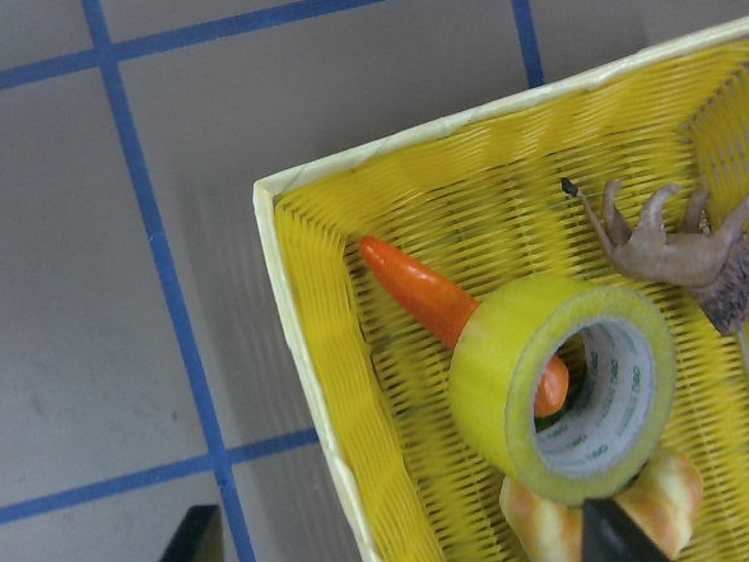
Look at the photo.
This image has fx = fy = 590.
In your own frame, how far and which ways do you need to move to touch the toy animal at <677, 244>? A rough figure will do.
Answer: I'd say 16cm to the right, 7cm up and 17cm forward.
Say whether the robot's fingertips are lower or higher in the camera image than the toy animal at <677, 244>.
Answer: In the camera image, the robot's fingertips appear lower than the toy animal at <677, 244>.
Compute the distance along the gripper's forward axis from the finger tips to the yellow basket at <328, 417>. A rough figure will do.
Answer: 13cm more.
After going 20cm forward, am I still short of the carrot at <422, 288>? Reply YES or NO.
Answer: NO
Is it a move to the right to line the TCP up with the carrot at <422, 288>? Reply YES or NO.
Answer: YES
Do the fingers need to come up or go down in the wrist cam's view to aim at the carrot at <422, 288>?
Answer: Head up to aim at the carrot at <422, 288>.
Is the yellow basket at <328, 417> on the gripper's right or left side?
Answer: My answer: left.
